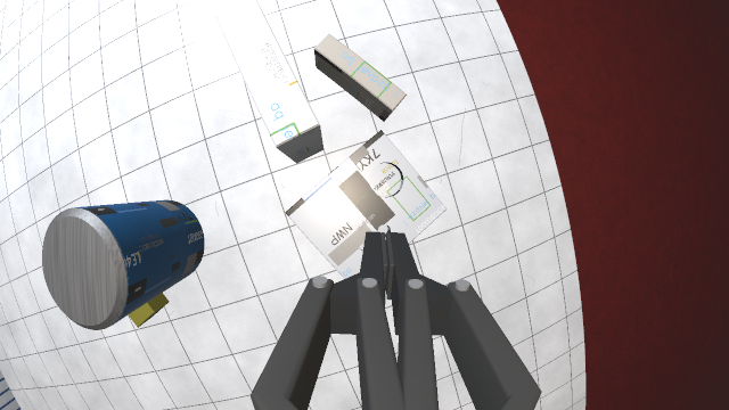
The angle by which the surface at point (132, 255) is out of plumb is 0 deg.
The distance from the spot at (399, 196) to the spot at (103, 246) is 7.3 in.
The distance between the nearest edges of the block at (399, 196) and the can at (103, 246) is 2.9 in.
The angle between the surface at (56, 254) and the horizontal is 0 deg.
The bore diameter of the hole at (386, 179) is 1.0 in.
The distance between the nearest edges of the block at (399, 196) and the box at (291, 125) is 0.7 in.
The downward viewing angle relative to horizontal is 84 deg.
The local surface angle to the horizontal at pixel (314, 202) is 0 deg.
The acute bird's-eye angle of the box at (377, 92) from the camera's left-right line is 39 deg.
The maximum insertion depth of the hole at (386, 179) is 0.3 in.
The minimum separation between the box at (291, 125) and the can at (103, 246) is 3.6 in.
